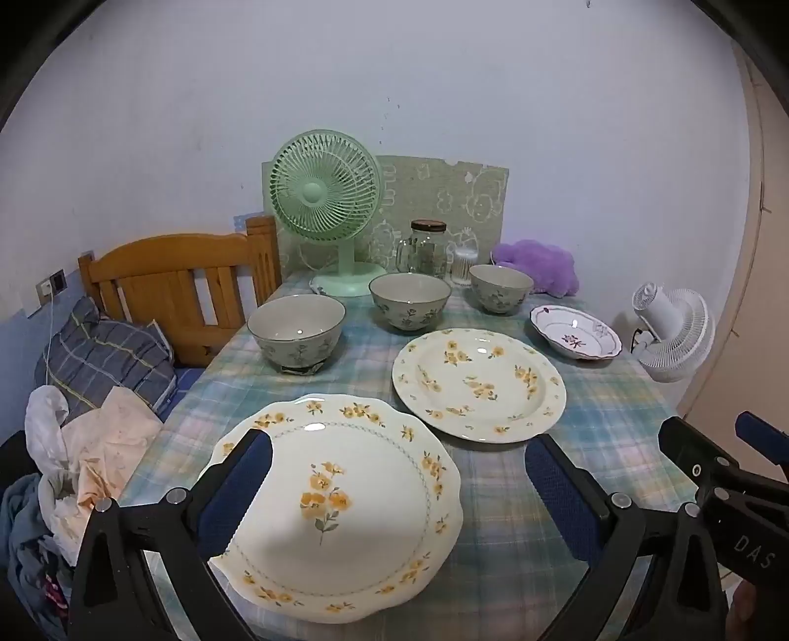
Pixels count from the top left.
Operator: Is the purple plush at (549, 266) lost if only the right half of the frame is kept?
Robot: no
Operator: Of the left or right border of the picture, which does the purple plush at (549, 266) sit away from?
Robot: left
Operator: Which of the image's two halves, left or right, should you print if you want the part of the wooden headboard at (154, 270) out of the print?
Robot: right
